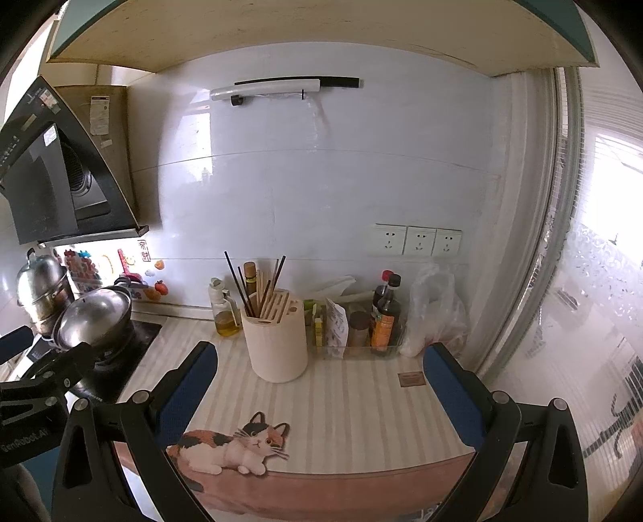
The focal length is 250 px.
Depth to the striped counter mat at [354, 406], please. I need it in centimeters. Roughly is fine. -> About 53 centimeters.
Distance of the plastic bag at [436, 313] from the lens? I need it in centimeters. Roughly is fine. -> About 59 centimeters.
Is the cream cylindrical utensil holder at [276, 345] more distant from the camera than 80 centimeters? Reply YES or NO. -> NO.
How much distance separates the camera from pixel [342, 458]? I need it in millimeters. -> About 412 millimeters.
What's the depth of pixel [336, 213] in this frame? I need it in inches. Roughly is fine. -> About 24 inches.
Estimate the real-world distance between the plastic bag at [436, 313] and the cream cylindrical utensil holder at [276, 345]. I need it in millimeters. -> About 407 millimeters.
